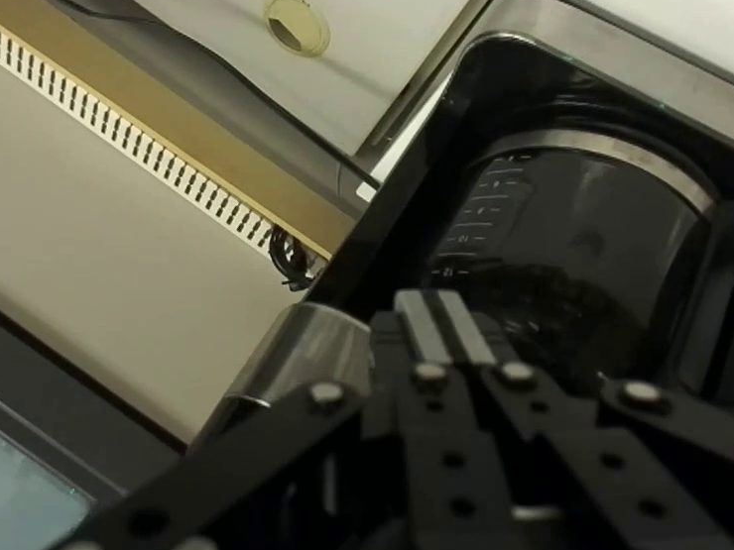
Q: Compute the depth of the carafe seen at [575, 244] in camera coordinates. A rough figure will do. Reply in plain English.
A: In this image, the depth of the carafe seen at [575, 244] is roughly 34 cm.
Q: Which is the more faraway one, the spot at pixel [492, 121] or the spot at pixel [533, 216]? Reply in plain English.
A: Depth comparison of the spot at pixel [492, 121] and the spot at pixel [533, 216]: the farther is the spot at pixel [492, 121].
Q: What's the distance from my viewpoint to the spot at pixel [539, 99]? A rough figure will do. Reply in plain English.
A: Relative to the camera, the spot at pixel [539, 99] sits at a depth of 39 cm.
